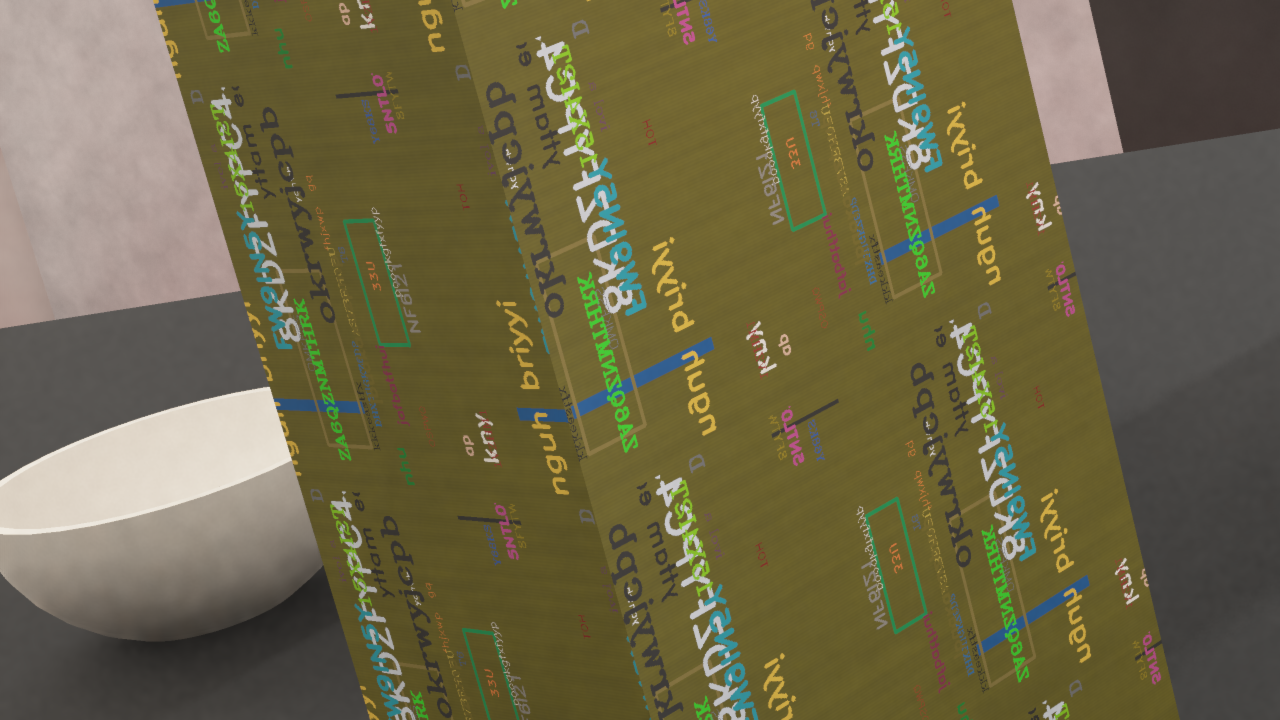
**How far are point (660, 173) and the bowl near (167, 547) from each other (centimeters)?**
27.7 cm

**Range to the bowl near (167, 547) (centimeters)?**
64.4 cm

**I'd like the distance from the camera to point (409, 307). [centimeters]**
40.0 cm

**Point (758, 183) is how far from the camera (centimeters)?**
40.5 cm

